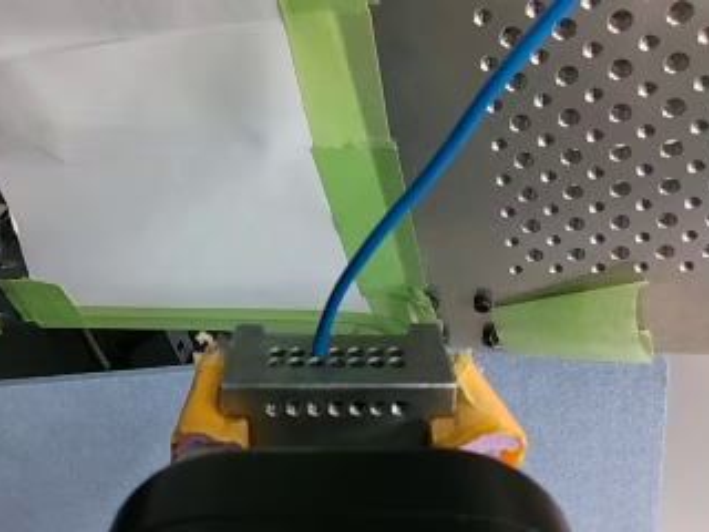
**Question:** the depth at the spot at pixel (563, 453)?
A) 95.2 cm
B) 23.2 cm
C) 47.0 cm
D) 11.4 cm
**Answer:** C) 47.0 cm

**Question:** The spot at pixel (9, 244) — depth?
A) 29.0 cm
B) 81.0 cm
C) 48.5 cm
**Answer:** C) 48.5 cm

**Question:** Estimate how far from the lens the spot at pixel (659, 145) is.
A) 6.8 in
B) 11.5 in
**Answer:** B) 11.5 in

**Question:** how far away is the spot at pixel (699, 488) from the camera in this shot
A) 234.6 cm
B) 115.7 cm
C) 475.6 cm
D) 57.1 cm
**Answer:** D) 57.1 cm

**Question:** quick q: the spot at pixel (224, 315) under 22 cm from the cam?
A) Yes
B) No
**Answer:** B) No

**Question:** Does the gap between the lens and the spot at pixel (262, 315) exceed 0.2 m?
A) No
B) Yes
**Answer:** B) Yes

